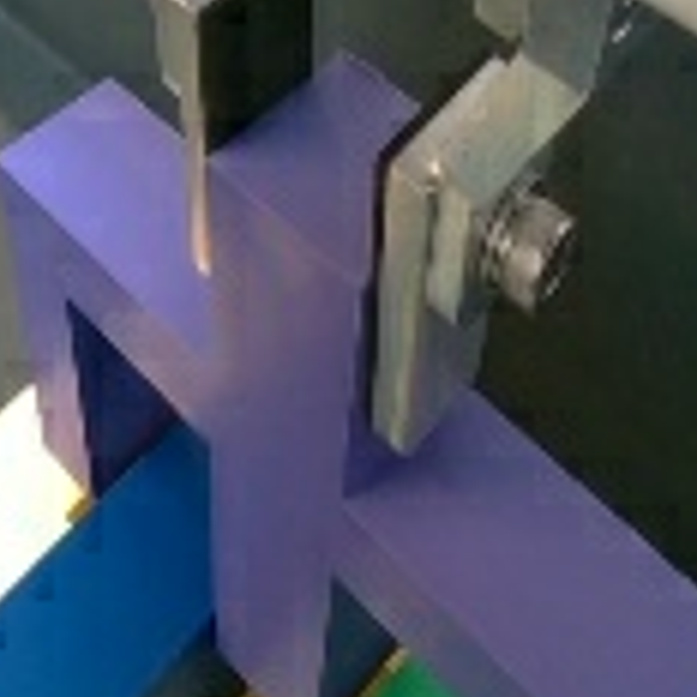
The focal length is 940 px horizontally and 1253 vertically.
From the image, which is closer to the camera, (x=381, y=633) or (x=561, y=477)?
(x=561, y=477)

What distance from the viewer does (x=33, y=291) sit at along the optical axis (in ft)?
0.659

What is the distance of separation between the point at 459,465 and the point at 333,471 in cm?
2.3

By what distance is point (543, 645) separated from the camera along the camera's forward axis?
0.138m

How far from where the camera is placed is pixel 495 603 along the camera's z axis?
141mm

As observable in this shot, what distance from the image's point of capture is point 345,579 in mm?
157

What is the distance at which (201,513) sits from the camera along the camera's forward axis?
214 millimetres

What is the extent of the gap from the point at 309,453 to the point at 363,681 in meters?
0.067

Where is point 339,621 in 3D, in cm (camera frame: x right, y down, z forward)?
(-0.2, 3.8, 17.2)

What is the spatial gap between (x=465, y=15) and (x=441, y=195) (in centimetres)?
20.1

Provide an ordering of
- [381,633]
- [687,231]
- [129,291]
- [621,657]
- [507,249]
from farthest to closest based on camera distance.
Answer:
[687,231]
[381,633]
[129,291]
[621,657]
[507,249]

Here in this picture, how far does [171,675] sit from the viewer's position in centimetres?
19.6

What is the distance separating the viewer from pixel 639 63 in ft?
0.901

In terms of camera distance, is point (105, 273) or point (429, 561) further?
point (105, 273)

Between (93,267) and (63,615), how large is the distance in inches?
2.37

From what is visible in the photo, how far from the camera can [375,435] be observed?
14.6 centimetres

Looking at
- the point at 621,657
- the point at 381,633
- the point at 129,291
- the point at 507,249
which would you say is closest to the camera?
the point at 507,249

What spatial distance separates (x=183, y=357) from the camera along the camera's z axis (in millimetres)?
166

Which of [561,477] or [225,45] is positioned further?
[561,477]

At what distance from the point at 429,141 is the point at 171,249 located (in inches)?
2.91

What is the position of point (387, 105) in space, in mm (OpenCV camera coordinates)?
(6, -27, 148)

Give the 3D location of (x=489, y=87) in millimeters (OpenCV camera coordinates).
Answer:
(17, -24, 120)

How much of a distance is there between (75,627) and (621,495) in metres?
0.186
